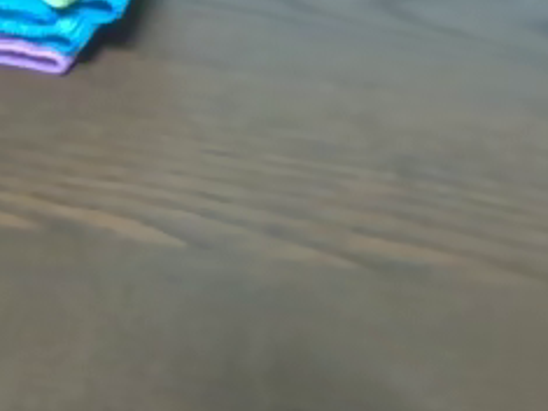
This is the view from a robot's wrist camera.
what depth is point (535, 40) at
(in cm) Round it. Roughly 49 cm.
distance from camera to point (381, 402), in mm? Roughly 268 mm.
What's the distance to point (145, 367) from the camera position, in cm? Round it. Roughly 27 cm.
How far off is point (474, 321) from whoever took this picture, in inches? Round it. Roughly 12 in.
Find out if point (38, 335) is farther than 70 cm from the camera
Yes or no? No.
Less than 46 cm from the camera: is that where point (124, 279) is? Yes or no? Yes.
